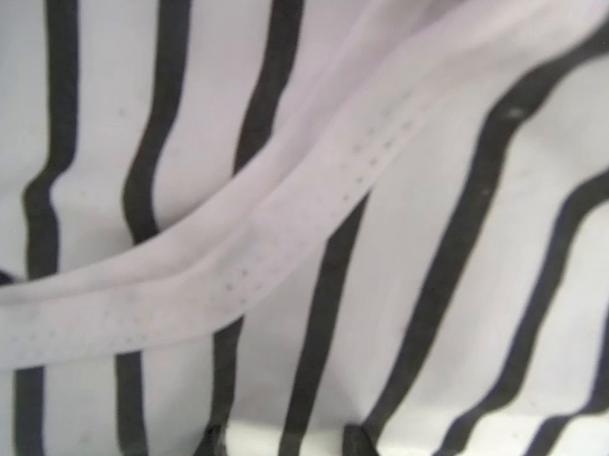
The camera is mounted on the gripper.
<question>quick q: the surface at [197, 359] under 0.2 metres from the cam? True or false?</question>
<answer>True</answer>
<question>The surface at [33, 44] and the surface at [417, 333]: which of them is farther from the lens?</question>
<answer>The surface at [417, 333]</answer>
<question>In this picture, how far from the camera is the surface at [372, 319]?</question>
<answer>Roughly 0.087 metres</answer>
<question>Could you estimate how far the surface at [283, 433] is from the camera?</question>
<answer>Roughly 0.094 metres</answer>
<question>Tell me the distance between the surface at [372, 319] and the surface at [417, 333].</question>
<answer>Roughly 0.011 metres</answer>
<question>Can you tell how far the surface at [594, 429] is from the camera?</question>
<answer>Roughly 0.104 metres</answer>
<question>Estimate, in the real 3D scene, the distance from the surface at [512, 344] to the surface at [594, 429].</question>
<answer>Roughly 0.040 metres</answer>
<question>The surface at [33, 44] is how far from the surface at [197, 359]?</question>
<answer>Roughly 0.064 metres</answer>
